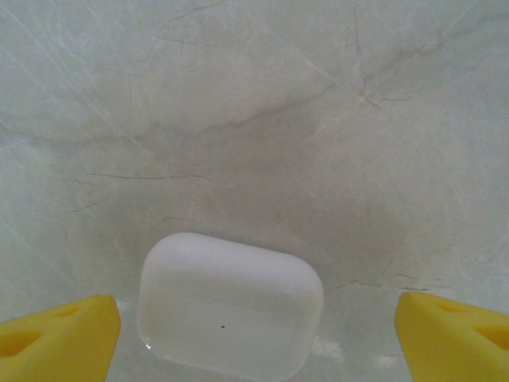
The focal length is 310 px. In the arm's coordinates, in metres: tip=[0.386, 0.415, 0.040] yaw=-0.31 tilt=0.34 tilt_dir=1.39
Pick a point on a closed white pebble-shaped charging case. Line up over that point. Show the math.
Closed white pebble-shaped charging case: at (231, 314)
Where the gripper would land: (256, 300)
Gap right in the image ≈ -0.009 m
Gap up in the image ≈ -0.005 m
Image right, in the arm's axes = (cos(yaw), sin(yaw)) = (cos(-0.31), sin(-0.31)) = (0.952, -0.305)
Image up, in the arm's axes = (-sin(yaw), cos(yaw)) = (0.305, 0.952)
Move = gap right × image right + gap up × image up = -0.009 × (0.952, -0.305) + (-0.005) × (0.305, 0.952) = (-0.010, -0.002) m
New position = tip + move = (0.386, 0.415) + (-0.010, -0.002) = (0.376, 0.413) m
Length of the move = √((-0.010)² + (-0.002)²) = 0.010 m
Lined up to begin with (within 0.02 m)? 0.010 < 0.02, so yes
